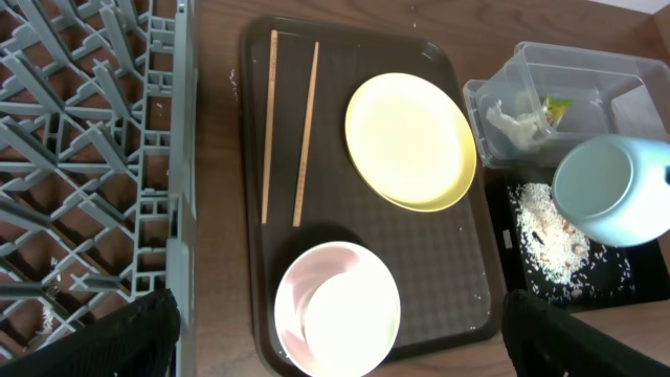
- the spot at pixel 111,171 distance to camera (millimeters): 304
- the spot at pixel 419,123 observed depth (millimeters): 449
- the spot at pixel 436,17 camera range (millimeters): 527
